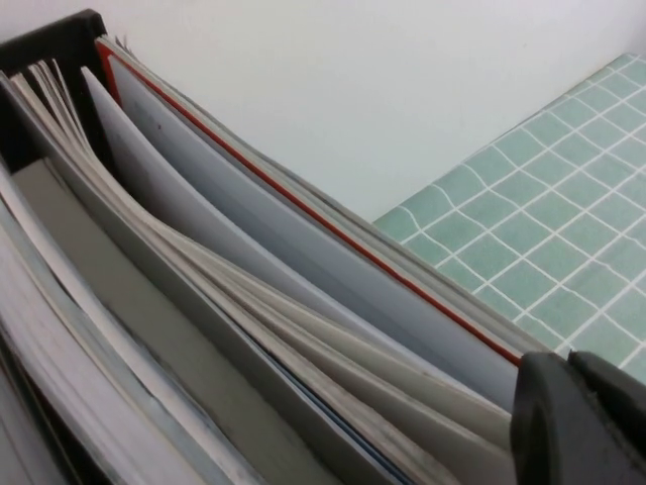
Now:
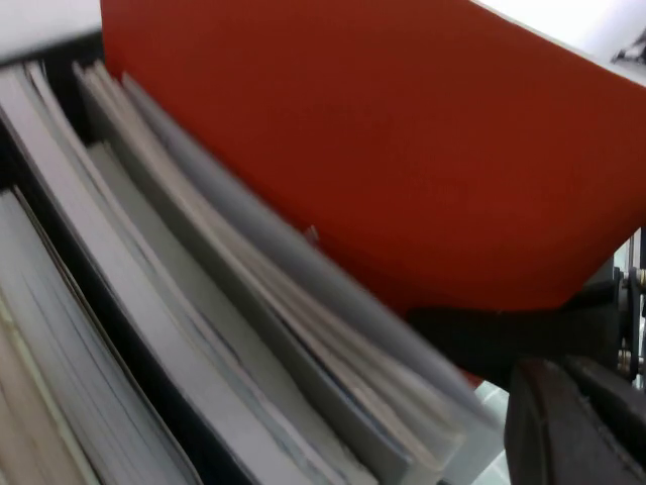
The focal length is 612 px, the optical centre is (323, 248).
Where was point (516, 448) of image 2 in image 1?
on the gripper
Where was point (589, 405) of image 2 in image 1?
on the gripper
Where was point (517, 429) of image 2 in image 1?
on the gripper
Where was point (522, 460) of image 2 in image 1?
on the gripper
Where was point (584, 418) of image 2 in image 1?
on the gripper
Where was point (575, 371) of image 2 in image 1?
on the gripper
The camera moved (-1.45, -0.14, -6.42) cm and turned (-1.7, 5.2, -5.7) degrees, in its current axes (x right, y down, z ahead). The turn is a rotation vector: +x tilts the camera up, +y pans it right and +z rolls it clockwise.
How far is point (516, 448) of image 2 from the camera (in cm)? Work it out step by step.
Same point in image 1: it moves with the camera, so can't triangulate
Depth ≈ 11.3 cm
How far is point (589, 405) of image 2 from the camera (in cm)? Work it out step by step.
Same point in image 1: it moves with the camera, so can't triangulate
Depth ≈ 9.4 cm
